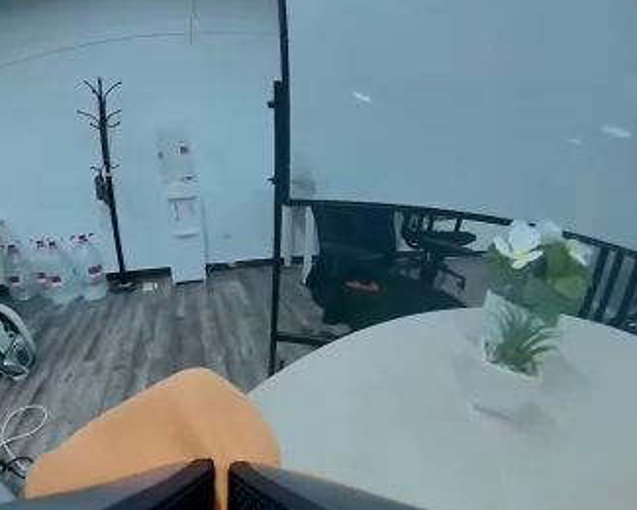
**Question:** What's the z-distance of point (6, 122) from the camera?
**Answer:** 154.0 cm

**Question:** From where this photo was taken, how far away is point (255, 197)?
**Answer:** 261.0 cm

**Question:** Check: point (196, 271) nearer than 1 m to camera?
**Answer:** no

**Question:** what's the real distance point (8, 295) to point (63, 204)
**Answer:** 104.1 cm

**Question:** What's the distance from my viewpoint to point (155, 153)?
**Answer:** 213.7 cm

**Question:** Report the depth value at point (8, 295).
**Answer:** 170.7 cm

